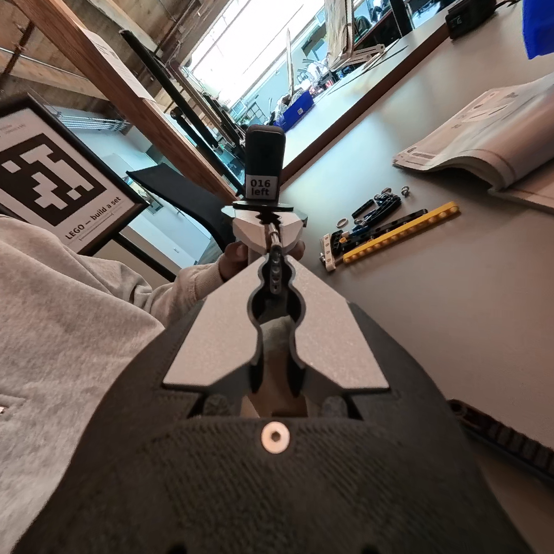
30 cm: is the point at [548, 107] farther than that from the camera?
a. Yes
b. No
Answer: b.
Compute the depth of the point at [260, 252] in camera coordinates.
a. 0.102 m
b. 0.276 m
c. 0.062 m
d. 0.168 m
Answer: d.
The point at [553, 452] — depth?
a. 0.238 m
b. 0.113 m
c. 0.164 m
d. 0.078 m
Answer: d.
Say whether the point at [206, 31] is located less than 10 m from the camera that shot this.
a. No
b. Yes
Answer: b.
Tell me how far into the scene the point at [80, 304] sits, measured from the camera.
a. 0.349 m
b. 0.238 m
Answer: b.
